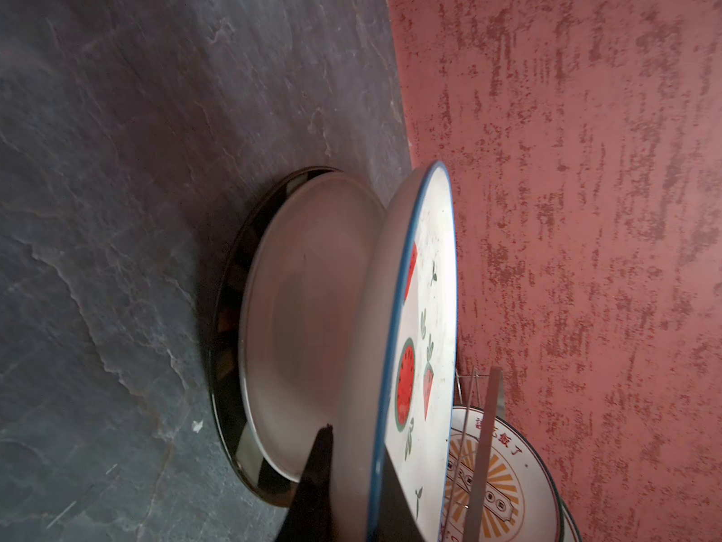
Would you say the spot at (125,235) or the spot at (282,503) is farther from the camera? -> The spot at (282,503).
Estimate the distance that separates the spot at (125,235) and the spot at (282,503). Roughly is fine. -> Approximately 16 cm.
Camera distance of the spot at (237,322)? Roughly is fine. -> Approximately 15 cm.
What's nearer the camera in this picture, the spot at (81,420) or the spot at (658,429)? -> The spot at (81,420).
Depth estimate for the spot at (65,443), please. Roughly is fine. -> Approximately 11 cm.
